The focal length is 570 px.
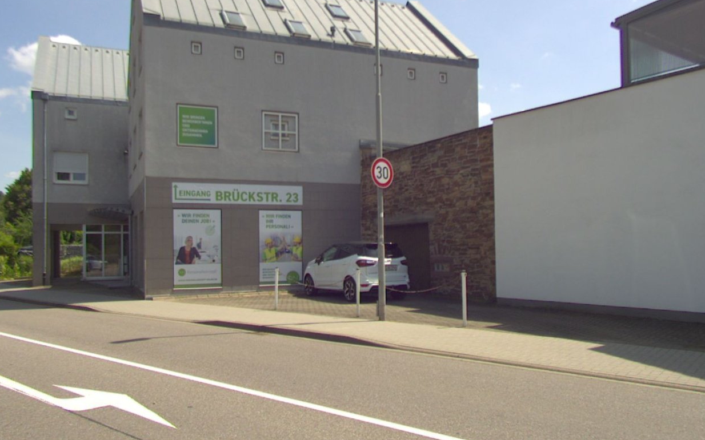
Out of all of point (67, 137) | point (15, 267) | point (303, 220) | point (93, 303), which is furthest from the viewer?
point (15, 267)

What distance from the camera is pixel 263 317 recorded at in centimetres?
1261

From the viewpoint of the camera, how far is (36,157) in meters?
25.1

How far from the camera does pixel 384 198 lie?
1881 centimetres

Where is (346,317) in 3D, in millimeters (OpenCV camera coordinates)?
(-149, 2072, 12424)

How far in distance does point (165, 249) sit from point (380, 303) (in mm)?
6835

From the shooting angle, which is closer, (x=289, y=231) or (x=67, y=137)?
(x=289, y=231)

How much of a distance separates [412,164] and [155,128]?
7986 mm

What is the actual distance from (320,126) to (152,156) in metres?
5.70

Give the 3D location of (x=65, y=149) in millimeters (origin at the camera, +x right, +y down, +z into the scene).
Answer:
(-13221, -3169, 25666)

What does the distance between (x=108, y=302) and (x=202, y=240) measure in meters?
3.46

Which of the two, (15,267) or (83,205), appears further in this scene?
(15,267)

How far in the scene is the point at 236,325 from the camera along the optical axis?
1099cm

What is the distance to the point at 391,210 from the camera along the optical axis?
18.7 meters

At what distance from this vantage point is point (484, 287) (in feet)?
50.2

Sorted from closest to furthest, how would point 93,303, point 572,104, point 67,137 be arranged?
point 572,104
point 93,303
point 67,137

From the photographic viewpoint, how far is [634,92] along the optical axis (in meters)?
11.6

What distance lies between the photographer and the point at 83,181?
25971 mm

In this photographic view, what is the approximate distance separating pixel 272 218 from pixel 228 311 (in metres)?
5.25

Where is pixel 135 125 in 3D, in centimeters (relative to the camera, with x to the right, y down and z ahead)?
(-802, -338, 2070)

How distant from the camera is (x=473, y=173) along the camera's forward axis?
1560 cm

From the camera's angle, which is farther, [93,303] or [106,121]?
[106,121]

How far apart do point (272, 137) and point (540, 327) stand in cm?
1151
